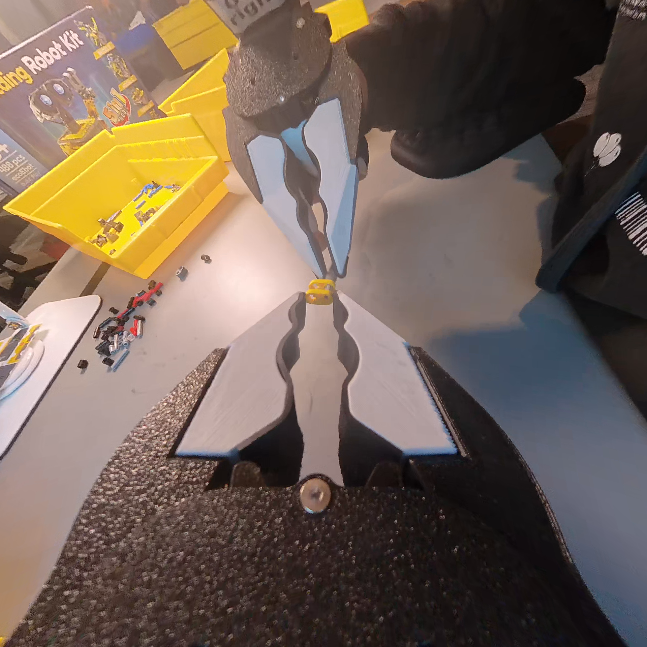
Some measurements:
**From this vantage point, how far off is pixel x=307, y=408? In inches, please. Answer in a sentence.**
The z-distance from the camera to pixel x=307, y=408 is 7.9 in.

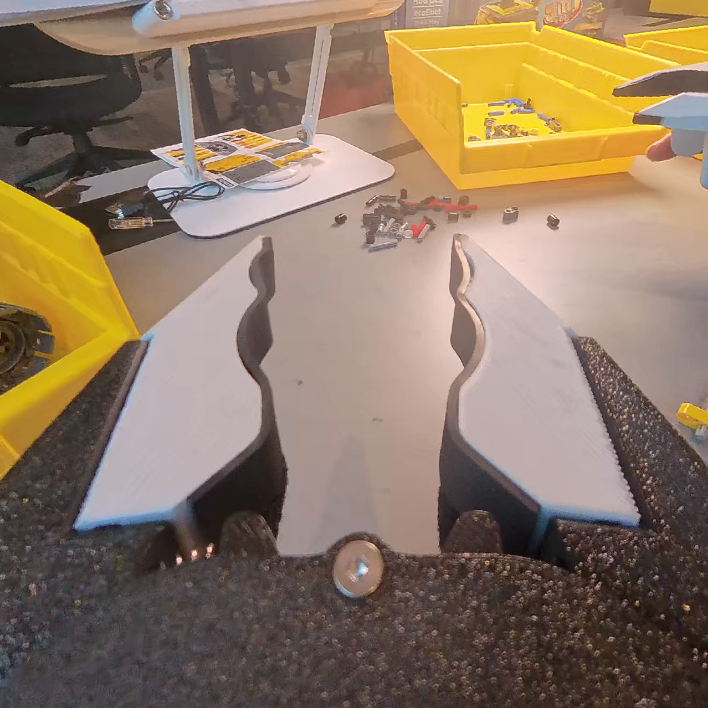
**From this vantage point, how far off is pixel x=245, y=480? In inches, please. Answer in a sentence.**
The z-distance from the camera to pixel x=245, y=480 is 2.8 in.

